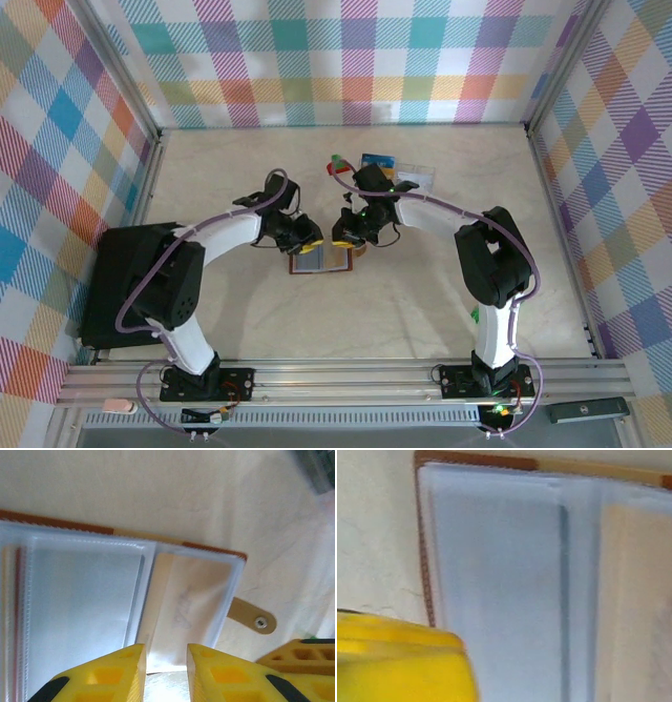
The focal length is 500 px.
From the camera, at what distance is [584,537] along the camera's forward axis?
0.150 meters

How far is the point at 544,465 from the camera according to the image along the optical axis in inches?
6.08

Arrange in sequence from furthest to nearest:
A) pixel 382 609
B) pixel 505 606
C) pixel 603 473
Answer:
pixel 382 609 > pixel 505 606 > pixel 603 473

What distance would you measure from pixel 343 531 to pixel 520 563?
0.117 metres

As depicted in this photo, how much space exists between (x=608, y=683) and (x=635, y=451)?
7.0cm

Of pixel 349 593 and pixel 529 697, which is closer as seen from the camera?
pixel 529 697

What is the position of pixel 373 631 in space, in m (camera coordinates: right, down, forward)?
(-0.033, 0.014, 0.130)

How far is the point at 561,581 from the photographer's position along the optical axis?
0.161 metres

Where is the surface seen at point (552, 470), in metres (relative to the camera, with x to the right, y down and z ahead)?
(0.014, -0.031, 0.153)

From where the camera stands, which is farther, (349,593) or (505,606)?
(349,593)

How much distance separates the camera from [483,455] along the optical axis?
6.74 inches

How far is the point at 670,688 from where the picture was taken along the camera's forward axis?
141 mm

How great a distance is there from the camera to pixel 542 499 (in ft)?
0.520

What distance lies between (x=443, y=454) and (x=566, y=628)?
75 mm

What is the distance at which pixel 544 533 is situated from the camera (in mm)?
161

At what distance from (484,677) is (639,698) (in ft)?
0.235

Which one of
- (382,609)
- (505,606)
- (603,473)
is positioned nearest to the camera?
(603,473)

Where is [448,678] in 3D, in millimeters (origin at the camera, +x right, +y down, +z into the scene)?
(-12, 22, 109)

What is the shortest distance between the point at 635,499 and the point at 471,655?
0.099 metres

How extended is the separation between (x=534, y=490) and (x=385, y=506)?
0.085 metres

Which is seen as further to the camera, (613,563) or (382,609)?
(382,609)

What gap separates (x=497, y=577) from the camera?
18.2cm

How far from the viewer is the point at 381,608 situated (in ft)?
0.818
